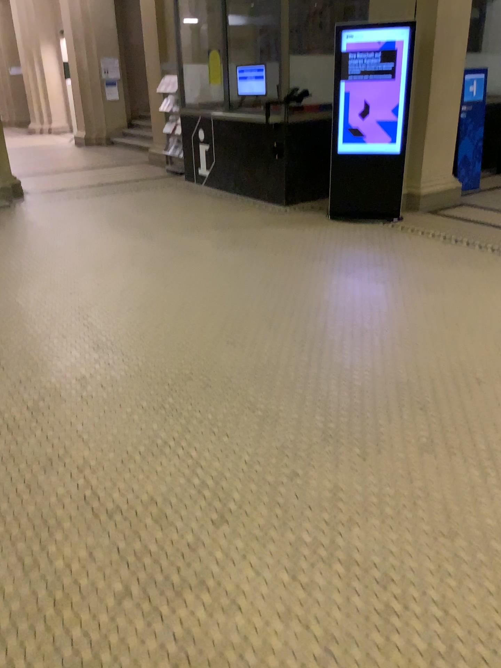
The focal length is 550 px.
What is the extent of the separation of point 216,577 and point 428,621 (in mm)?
629

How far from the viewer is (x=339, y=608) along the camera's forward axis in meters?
1.61

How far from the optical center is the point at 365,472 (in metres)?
2.15

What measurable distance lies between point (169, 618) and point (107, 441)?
0.94m

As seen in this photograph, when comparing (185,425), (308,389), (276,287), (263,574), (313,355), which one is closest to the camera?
(263,574)

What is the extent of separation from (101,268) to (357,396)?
2673mm

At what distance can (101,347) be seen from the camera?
3201 millimetres

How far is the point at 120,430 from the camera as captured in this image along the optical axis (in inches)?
96.4

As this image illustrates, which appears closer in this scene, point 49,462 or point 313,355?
point 49,462

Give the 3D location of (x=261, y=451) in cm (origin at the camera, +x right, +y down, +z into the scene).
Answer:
(5, 52, 229)

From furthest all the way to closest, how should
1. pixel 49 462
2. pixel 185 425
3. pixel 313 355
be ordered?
pixel 313 355 > pixel 185 425 > pixel 49 462

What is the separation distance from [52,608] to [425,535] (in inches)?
47.3

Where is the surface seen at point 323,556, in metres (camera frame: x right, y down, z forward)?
(0.24, 0.74, 1.78)

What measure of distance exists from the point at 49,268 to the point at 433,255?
3.19m

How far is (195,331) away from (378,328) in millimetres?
1104

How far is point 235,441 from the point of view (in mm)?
2361

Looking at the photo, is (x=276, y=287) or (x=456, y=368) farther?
(x=276, y=287)

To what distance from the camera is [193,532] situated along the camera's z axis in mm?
1891

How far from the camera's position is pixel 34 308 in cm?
381

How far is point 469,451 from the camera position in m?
2.26

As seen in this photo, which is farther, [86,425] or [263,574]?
[86,425]

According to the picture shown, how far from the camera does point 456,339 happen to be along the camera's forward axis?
10.4 ft

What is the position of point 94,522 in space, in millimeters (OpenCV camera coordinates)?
(-547, 687, 1949)
